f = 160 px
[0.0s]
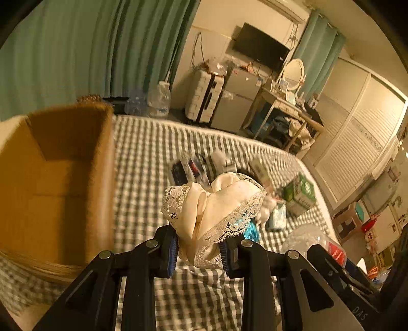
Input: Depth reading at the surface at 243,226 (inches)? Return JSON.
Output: {"result_in": 3.6}
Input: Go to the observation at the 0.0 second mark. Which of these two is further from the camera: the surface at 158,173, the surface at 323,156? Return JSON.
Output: {"result": "surface at 323,156"}
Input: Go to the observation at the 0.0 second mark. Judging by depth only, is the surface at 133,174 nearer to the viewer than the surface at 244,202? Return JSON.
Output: {"result": false}
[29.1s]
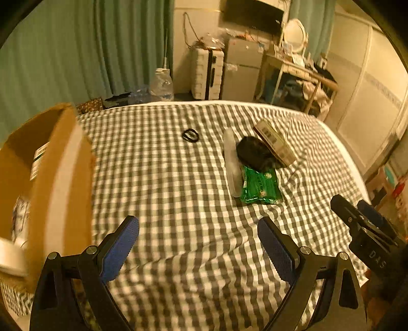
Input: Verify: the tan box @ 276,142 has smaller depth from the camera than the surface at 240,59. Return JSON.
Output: {"result": true}
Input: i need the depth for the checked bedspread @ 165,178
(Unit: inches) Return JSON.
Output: {"result_in": 10.5}
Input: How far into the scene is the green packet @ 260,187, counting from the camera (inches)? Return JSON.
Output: {"result_in": 9.9}
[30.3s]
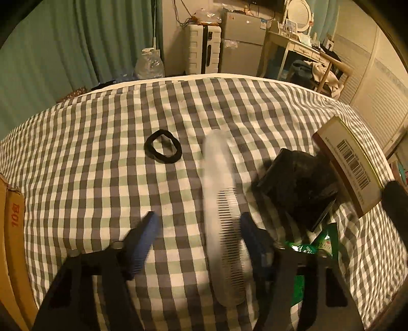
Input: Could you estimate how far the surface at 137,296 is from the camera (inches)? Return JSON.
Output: {"result_in": 3.2}
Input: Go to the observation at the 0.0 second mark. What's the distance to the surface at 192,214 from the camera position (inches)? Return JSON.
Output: {"result_in": 3.5}
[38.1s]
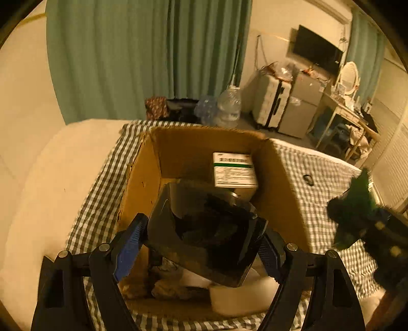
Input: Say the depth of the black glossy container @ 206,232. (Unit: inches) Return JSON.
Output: {"result_in": 3.0}
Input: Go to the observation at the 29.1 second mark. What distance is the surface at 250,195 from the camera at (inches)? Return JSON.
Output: {"result_in": 9.8}
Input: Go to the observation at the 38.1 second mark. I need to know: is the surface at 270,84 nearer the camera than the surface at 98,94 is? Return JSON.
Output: {"result": false}
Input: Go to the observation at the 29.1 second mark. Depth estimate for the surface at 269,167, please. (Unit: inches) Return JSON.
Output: {"result_in": 11.1}
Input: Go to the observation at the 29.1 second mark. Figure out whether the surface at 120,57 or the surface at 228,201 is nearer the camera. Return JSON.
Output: {"result": "surface at 228,201"}
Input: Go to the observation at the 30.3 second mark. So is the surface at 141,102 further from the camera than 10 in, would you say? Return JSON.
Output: {"result": false}
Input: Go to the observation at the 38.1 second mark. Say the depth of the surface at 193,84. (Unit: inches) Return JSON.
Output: {"result_in": 69.6}
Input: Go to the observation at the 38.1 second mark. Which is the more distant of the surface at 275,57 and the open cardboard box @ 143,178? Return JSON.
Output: {"result": "surface at 275,57"}
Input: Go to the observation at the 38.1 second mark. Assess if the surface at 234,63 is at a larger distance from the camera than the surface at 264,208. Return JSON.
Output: {"result": true}
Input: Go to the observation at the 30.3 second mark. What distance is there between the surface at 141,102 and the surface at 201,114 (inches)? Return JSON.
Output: {"result_in": 3.0}
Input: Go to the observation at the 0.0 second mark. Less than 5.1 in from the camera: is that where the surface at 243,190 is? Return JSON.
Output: {"result": true}
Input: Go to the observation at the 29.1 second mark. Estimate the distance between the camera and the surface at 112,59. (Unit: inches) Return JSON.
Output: {"result_in": 50.8}
